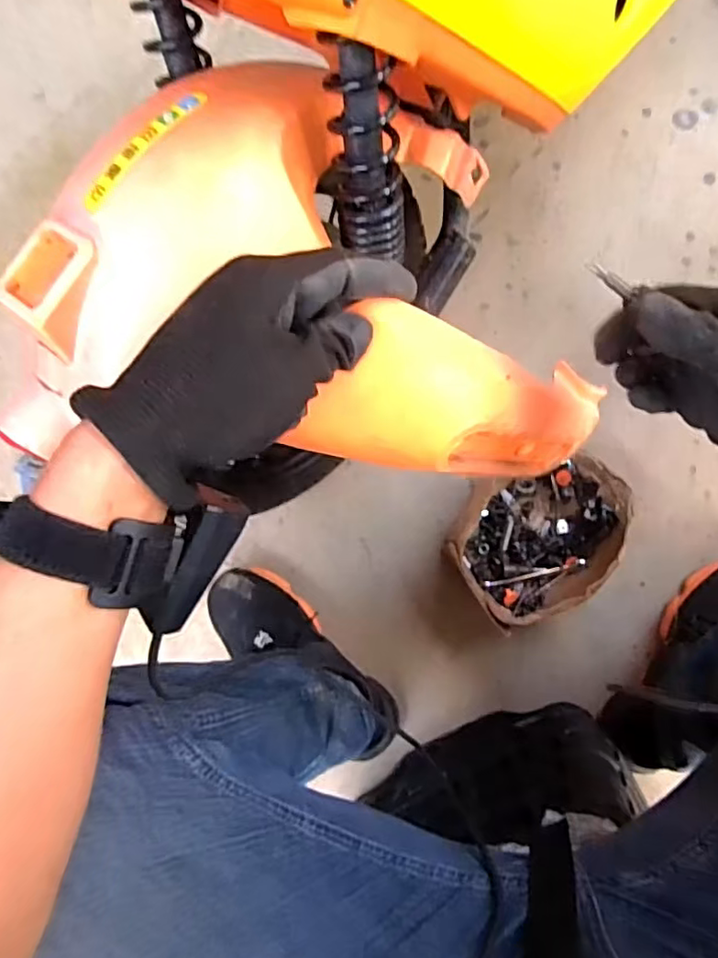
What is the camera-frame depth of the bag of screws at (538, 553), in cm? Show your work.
Edge pixels: (446, 553), (632, 504)
Actual span across the view: about 22.6 cm
Apparent span = sqrt((632 - 446)^2 + (553 - 504)^2) = 192 px
Focal length: about 590 px
Distance from the camera = focal length * actual span / apparent span = 590 * 22.6 / 192 = 69.4 cm
